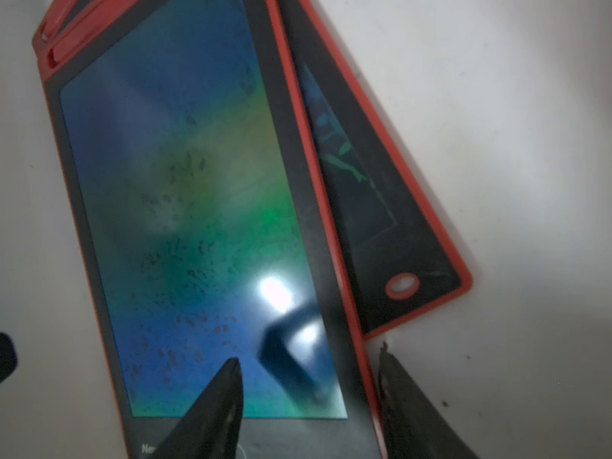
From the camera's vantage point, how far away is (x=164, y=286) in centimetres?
12.6

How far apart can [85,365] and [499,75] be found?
256mm

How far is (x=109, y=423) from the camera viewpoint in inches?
6.45

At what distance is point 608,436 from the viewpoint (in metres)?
0.08

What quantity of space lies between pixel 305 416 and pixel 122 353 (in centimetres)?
10.7

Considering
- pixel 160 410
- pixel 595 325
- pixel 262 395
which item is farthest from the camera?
pixel 160 410

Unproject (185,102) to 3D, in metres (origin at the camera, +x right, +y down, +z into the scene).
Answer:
(-0.053, -0.052, 0.112)

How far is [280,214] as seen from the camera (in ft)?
0.33

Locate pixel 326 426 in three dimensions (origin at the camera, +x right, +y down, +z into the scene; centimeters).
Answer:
(0.8, 6.9, 9.9)

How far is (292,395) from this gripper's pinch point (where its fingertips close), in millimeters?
16

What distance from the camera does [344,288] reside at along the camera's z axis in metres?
0.09

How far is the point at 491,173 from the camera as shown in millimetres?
84

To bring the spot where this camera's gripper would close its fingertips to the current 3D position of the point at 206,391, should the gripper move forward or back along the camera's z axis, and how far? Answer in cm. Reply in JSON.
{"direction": "back", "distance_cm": 1.9}

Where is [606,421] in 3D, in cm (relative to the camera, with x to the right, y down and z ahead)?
(9.2, 5.5, 8.0)

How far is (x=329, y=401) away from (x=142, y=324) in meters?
0.10

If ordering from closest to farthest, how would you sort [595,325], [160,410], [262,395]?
[595,325] < [262,395] < [160,410]

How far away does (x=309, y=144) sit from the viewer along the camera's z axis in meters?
0.10

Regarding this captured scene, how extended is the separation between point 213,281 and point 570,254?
129 millimetres

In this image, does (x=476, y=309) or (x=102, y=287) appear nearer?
(x=476, y=309)

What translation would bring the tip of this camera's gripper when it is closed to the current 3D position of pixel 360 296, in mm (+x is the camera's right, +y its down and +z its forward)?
(20, -25, 2)

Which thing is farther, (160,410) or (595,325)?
(160,410)

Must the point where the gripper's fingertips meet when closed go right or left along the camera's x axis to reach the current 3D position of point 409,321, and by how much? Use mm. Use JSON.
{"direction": "right", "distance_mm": 38}

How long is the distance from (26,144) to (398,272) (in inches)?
9.71

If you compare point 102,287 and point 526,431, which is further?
point 102,287

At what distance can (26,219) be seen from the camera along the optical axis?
181 millimetres

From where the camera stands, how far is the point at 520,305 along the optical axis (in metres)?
0.09

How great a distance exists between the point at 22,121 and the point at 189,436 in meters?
0.23
